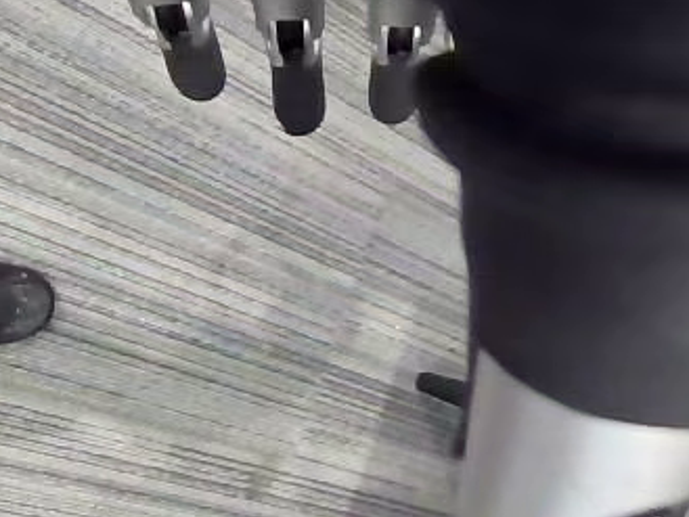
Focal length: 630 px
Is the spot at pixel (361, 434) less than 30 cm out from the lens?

No

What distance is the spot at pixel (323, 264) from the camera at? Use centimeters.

62.0 cm

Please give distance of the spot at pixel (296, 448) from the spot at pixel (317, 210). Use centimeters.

22.5 cm

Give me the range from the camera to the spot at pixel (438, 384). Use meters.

0.674 m

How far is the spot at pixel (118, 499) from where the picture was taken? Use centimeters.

55.0 cm

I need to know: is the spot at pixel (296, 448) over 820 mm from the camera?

No

